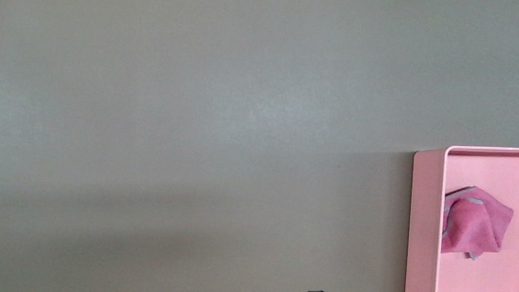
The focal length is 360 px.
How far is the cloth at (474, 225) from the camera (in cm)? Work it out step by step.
Physical span ≈ 11.2 cm
Endpoints: (468, 253), (482, 190)
Span in the image = √((482 − 468)² + (253 − 190)²) = 65 px
Distance = focal length × physical span ÷ span in the image = 360 × 11.2 ÷ 65 = 62.0 cm
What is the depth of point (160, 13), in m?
0.596
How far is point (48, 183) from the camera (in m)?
0.610
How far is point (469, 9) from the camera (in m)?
0.607
